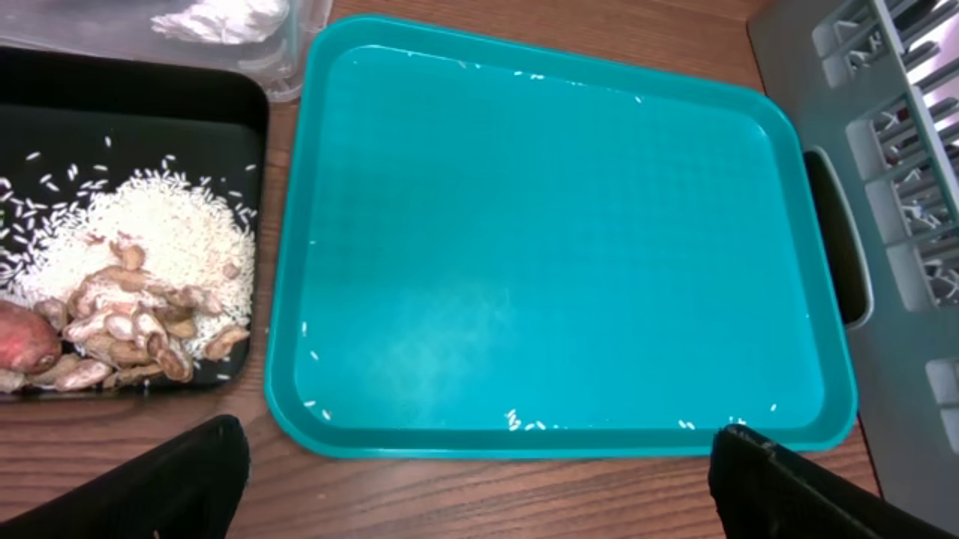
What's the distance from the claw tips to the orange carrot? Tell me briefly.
About 25.8cm.
